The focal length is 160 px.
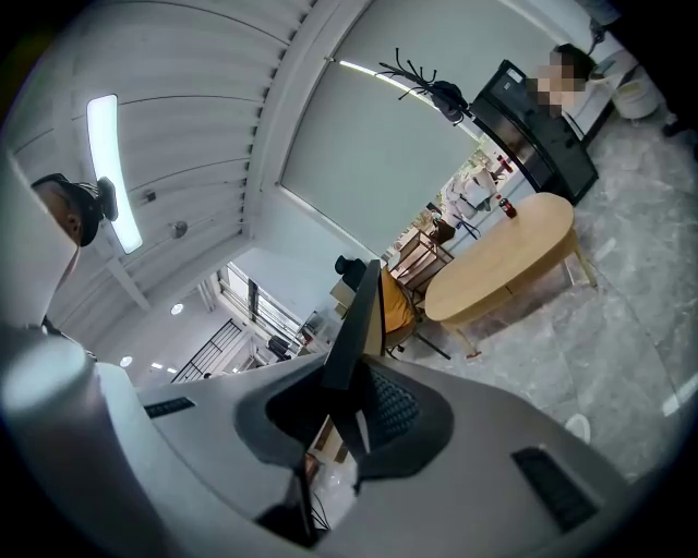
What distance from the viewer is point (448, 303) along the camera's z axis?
2.798ft

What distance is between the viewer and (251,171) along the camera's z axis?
6.109 ft

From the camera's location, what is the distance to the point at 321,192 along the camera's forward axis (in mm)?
2030

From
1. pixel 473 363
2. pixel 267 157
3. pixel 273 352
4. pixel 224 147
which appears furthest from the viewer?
pixel 273 352

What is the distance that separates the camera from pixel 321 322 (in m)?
2.838

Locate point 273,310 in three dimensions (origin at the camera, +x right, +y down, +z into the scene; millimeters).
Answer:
(-2240, 1024, 4569)

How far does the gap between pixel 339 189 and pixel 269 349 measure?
228.48 inches

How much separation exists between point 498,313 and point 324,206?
2.204 metres

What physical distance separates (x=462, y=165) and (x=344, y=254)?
169.8 cm

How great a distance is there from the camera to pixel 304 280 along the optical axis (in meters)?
2.785

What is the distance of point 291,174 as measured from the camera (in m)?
2.022

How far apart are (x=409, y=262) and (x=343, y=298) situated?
3.940 ft

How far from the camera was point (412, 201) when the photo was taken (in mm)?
1673

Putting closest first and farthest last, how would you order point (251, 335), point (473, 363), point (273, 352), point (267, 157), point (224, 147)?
point (473, 363) → point (224, 147) → point (267, 157) → point (273, 352) → point (251, 335)

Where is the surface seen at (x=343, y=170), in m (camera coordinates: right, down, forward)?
(-0.074, -1.240, 1.762)

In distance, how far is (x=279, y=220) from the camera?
228.4 cm

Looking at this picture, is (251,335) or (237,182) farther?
(251,335)

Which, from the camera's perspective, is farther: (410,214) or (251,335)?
(251,335)

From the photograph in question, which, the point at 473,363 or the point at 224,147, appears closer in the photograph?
the point at 473,363

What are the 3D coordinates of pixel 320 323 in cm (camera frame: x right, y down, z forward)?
(-52.1, 85.4, 286.4)

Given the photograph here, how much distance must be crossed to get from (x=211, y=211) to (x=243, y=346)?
6.015 meters

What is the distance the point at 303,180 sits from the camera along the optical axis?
6.612ft

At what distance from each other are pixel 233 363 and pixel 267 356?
57.28 inches
